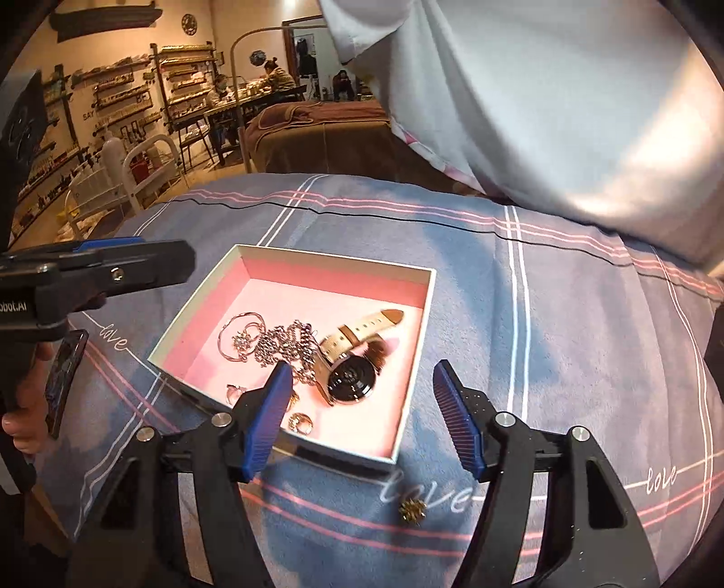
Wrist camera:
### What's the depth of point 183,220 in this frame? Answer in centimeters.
39.6cm.

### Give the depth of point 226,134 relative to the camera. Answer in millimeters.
2895mm.

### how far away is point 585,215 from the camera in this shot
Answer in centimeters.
31.1cm.

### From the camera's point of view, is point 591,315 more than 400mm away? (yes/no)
No.

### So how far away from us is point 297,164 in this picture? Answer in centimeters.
103.9cm.

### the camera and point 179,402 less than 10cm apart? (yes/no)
No.

